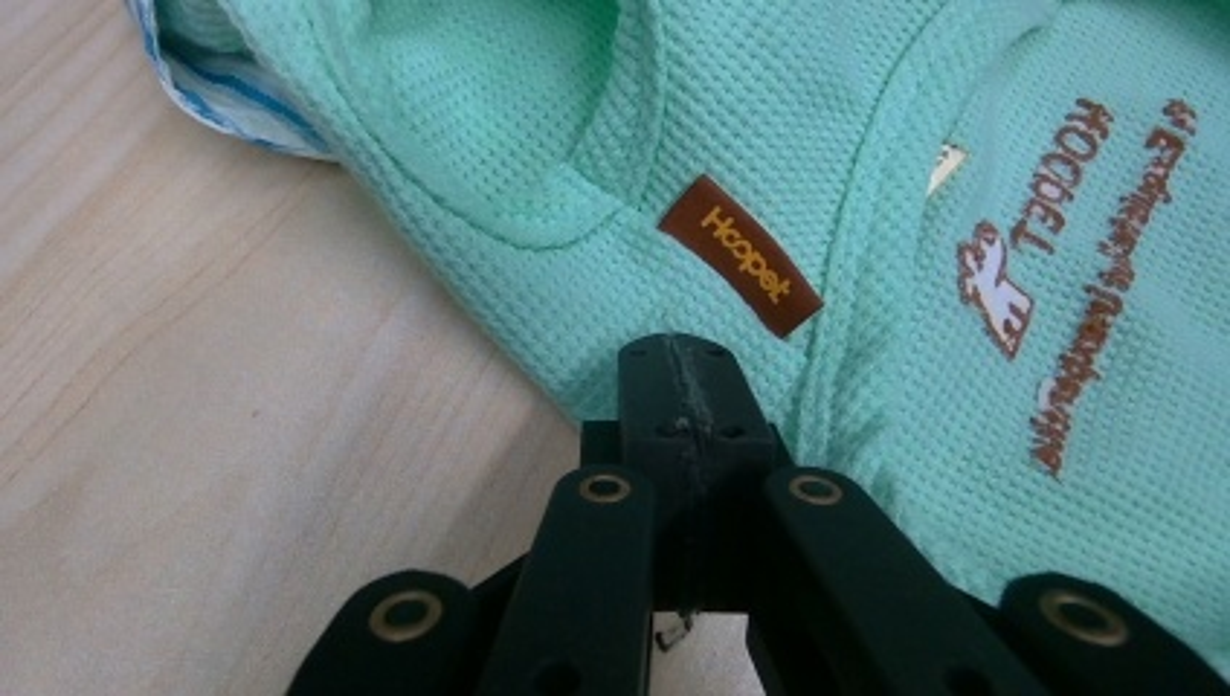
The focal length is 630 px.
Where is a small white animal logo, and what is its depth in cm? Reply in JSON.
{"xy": [993, 294], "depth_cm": 10.6}
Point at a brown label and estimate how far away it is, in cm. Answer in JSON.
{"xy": [715, 227], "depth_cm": 9.7}
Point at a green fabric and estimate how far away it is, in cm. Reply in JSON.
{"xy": [526, 120], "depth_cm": 10.1}
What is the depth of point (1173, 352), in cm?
11.0
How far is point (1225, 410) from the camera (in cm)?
10.8
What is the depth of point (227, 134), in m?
0.121
